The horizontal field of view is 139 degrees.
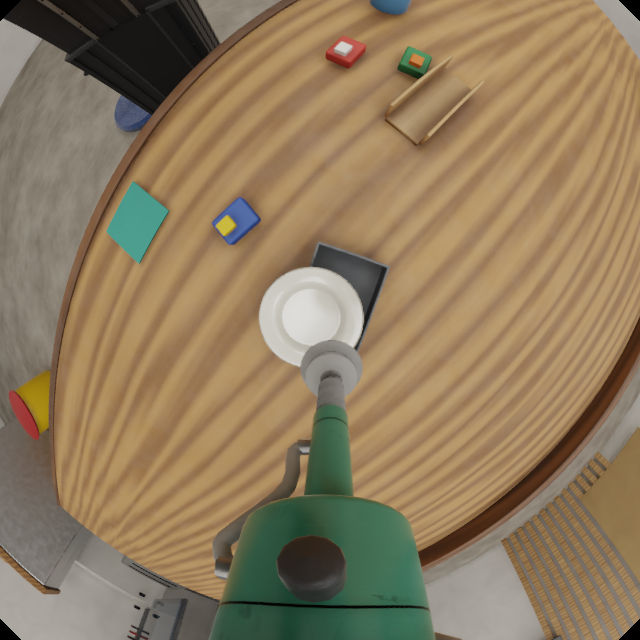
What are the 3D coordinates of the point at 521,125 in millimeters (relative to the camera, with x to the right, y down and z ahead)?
(329, -318, 256)

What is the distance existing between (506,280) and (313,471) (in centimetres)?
39.1

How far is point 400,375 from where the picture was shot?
0.366 metres

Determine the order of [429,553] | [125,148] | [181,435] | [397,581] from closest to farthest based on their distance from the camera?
[397,581] < [181,435] < [429,553] < [125,148]

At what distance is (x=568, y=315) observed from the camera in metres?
0.342

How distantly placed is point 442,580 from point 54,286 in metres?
5.669

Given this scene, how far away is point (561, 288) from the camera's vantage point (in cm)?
32.8

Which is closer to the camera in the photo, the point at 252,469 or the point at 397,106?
the point at 397,106

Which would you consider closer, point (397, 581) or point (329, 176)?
point (397, 581)

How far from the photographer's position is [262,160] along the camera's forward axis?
0.942 ft

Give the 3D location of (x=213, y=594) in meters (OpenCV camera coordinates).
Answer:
(-0.535, 1.378, 0.723)

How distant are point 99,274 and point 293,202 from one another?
0.337 metres

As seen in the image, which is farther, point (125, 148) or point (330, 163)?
point (125, 148)

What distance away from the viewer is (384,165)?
0.289 meters

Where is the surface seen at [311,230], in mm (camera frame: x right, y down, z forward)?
(-10, -110, 313)

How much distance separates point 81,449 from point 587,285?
1.243 m

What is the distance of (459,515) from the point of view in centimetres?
48.4

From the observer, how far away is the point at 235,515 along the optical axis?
18.36 inches

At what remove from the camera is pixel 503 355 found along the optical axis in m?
0.360

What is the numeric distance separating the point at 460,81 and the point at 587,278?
0.426 metres

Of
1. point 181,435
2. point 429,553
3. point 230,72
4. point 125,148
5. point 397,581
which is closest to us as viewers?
point 397,581

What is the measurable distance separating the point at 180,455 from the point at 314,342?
0.367m

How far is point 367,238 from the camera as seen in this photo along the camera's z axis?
315 mm
